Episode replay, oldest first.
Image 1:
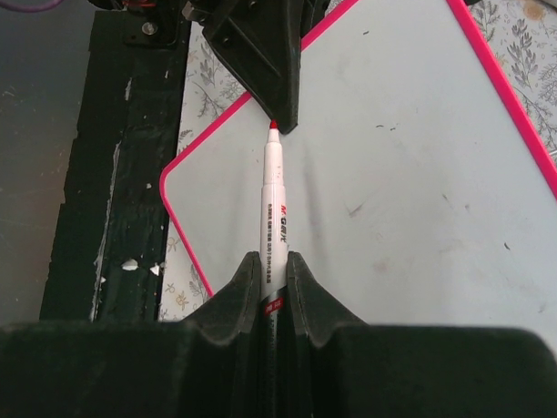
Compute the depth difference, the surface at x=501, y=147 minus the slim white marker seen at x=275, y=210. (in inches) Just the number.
1.6
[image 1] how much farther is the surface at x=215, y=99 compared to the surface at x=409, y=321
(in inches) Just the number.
8.6
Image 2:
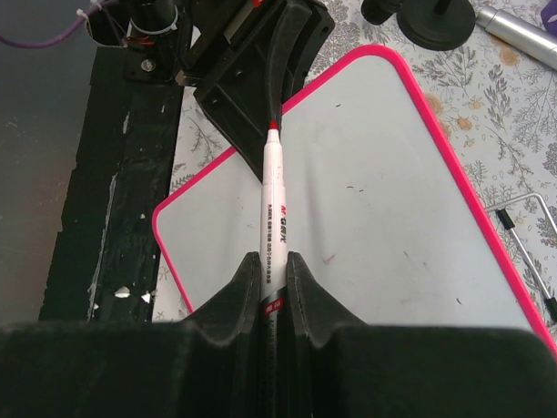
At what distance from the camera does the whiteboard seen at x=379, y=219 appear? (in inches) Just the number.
8.9
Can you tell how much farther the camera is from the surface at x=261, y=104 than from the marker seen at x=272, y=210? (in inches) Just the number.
4.4
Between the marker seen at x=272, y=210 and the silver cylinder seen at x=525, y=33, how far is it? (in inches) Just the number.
22.4
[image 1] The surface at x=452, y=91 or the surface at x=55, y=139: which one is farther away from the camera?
surface at x=55, y=139
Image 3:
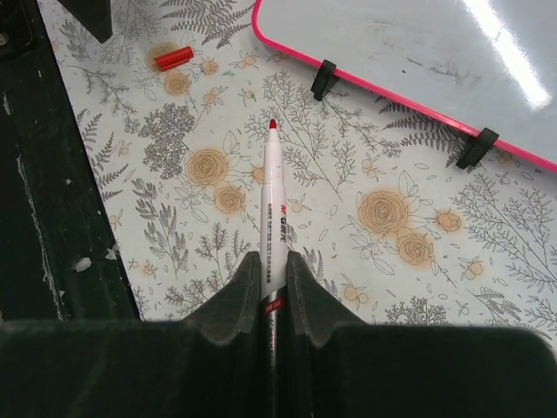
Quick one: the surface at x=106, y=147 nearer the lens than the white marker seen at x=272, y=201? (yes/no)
No
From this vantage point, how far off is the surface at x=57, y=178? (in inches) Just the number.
14.5
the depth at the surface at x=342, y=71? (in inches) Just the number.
13.1
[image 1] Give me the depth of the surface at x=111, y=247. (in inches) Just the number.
15.2
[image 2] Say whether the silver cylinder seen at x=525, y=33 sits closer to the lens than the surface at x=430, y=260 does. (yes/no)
No
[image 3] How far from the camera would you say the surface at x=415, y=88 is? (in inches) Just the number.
12.3
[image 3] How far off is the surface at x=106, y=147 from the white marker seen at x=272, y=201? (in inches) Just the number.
11.7
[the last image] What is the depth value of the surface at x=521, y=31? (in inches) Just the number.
10.7
